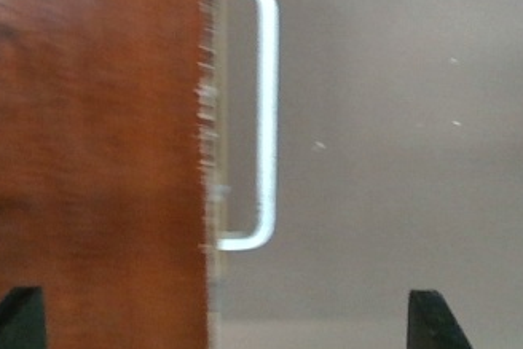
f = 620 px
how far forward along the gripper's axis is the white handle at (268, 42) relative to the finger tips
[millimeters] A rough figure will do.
363
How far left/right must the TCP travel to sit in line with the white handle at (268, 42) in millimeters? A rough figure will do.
right by 13
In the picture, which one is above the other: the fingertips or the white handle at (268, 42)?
the white handle at (268, 42)
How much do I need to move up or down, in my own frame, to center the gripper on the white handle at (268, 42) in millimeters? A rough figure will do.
up by 71
